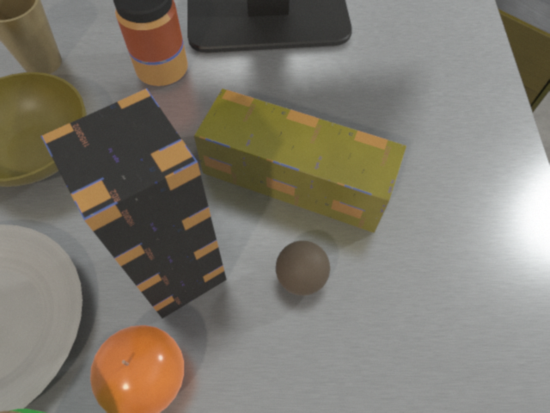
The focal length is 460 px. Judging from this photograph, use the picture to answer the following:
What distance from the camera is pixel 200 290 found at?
0.44 metres

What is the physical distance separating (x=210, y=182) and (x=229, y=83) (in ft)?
0.48

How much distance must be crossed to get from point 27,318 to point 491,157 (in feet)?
1.70

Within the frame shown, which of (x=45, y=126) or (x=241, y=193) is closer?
(x=241, y=193)

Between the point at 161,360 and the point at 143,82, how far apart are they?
361 millimetres

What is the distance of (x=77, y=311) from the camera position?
1.373 feet

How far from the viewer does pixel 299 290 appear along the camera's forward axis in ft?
1.37

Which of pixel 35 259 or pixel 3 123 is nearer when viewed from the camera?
pixel 35 259

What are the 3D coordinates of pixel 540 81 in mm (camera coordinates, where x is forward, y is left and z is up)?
(1113, -641, 303)

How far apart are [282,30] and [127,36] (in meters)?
0.21

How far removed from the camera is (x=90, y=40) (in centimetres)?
61.2

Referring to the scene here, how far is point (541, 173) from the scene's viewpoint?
1.703 feet

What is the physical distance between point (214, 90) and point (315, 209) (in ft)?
0.68

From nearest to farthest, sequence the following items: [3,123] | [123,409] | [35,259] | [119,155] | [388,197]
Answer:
[119,155], [123,409], [388,197], [35,259], [3,123]

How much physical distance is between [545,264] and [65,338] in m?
0.47

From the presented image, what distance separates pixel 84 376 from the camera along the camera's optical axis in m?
0.41

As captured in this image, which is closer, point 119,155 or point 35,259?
point 119,155

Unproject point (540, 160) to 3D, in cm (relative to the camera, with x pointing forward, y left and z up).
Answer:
(52.7, -30.4, 5.3)

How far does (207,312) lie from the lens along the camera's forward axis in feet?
1.45

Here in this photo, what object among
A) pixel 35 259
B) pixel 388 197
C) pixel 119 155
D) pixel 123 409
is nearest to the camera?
pixel 119 155

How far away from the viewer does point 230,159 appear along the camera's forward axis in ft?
1.53

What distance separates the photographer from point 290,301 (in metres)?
0.45

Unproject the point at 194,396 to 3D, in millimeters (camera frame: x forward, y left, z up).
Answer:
(405, 71, -167)
